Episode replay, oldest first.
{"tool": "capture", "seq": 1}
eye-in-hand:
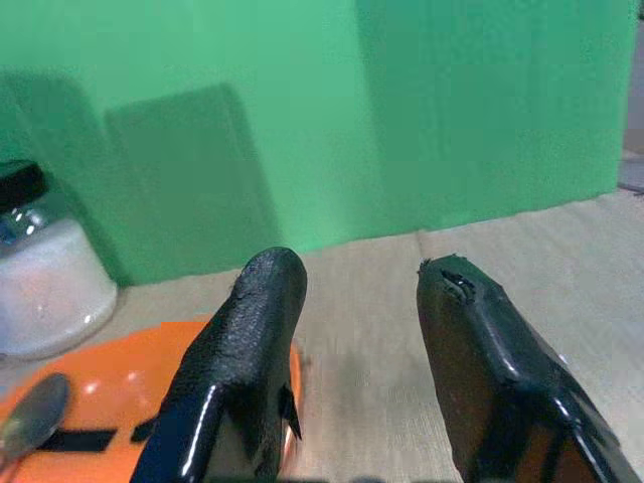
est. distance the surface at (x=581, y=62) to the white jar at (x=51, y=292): 54.1 cm
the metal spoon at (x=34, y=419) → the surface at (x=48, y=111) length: 27.2 cm
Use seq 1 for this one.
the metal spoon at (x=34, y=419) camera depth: 30.4 cm
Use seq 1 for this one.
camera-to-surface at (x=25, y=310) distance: 37.8 cm
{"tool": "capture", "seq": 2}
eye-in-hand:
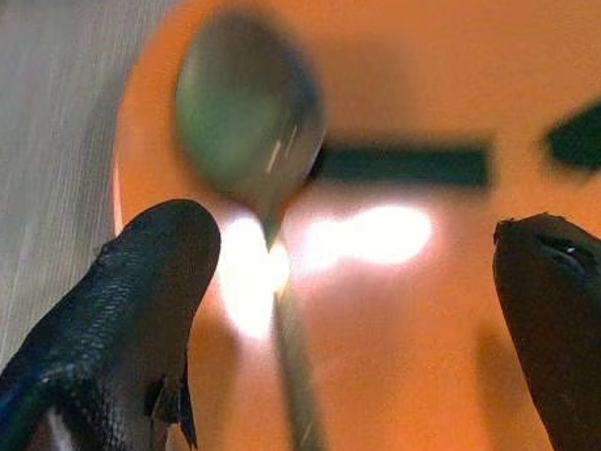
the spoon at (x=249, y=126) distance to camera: 14.8 cm
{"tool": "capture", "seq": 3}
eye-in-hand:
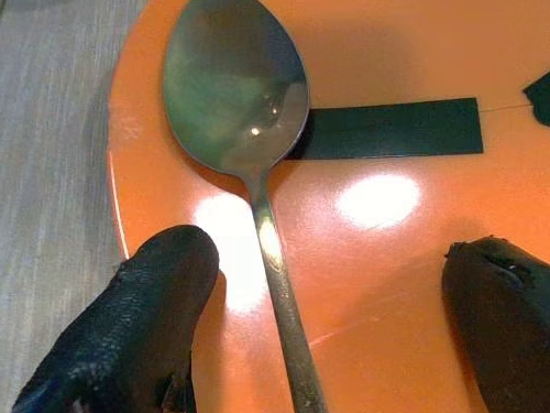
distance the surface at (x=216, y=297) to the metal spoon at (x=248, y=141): 4.3 cm
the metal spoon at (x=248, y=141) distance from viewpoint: 12.3 cm
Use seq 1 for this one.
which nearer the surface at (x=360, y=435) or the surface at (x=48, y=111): The surface at (x=360, y=435)
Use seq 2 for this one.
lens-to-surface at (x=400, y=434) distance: 12.1 cm
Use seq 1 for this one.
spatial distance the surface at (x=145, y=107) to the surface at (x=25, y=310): 21.9 cm
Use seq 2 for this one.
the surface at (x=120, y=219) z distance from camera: 14.6 cm
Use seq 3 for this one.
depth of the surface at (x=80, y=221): 15.2 cm
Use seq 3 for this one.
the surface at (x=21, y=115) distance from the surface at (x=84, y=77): 2.9 cm
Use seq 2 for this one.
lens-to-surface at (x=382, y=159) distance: 15.4 cm
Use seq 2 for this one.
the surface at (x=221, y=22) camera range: 16.5 cm
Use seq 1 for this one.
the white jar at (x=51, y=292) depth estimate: 38.9 cm
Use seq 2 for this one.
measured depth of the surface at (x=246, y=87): 15.2 cm
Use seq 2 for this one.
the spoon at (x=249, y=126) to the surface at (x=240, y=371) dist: 6.5 cm
